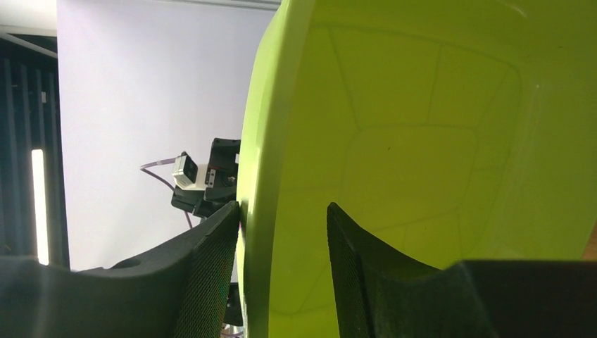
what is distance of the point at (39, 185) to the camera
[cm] The camera is 250.1 centimeters from the point at (39, 185).
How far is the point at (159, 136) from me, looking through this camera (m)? It's roughly 0.981 meters from the lens.
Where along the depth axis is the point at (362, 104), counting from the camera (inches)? It's 8.0 inches away.
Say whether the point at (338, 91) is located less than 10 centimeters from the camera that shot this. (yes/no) No.
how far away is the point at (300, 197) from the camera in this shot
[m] Roughly 0.192 meters.
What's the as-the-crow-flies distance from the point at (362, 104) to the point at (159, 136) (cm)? Close to 92.0 centimeters.
